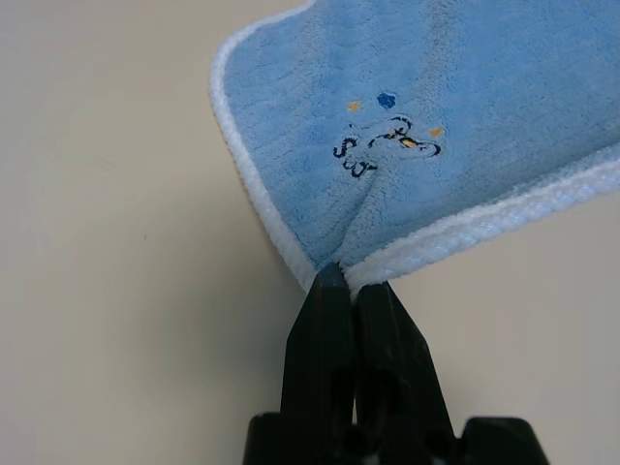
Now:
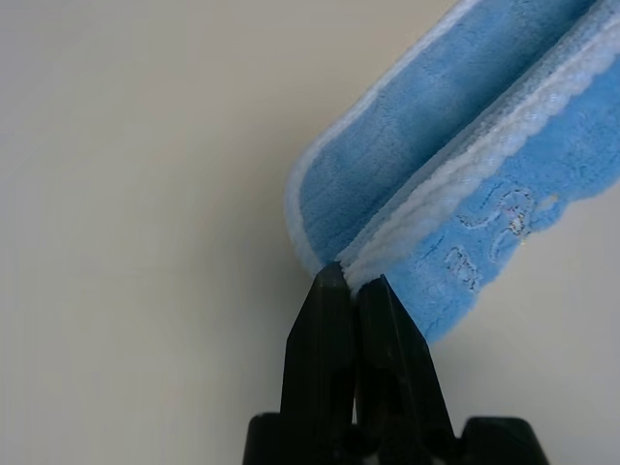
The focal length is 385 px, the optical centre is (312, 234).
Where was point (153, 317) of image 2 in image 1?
[79, 201]
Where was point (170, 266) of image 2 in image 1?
[120, 161]
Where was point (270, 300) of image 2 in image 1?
[205, 227]
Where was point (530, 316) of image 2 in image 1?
[447, 327]
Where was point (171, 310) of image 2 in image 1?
[102, 201]
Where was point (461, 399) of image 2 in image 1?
hidden
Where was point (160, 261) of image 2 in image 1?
[113, 153]
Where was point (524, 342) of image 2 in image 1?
[434, 350]
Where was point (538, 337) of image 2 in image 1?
[448, 350]
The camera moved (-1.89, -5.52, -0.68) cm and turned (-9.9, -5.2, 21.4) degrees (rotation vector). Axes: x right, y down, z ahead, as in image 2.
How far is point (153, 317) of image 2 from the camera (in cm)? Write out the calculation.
Match in image 1: (79, 201)
Lens distortion: small
Without the rotation = (79, 201) rotated by (9.9, 5.2, -21.4) degrees = (114, 216)
Parallax in y = 216 - 317 = -101 px
Pixels from centre = 216 - 234 = -18 px
Depth = (focal length · move down - pixels from centre · move ahead) / parallax = (385 · (-5.52) - (-18) · (-0.68)) / (-101) = (-2125.2 - 12.24) / (-101) = -2137.44 / (-101) = 21.2 cm
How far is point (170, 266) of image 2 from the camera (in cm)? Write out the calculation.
Match in image 1: (120, 161)
Lens distortion: small
Without the rotation = (120, 161) rotated by (9.9, 5.2, -21.4) degrees = (131, 165)
Parallax in y = 165 - 266 = -101 px
Pixels from centre = 165 - 234 = -69 px
Depth = (focal length · move down - pixels from centre · move ahead) / parallax = (385 · (-5.52) - (-69) · (-0.68)) / (-101) = (-2125.2 - 46.92) / (-101) = -2172.12 / (-101) = 21.5 cm
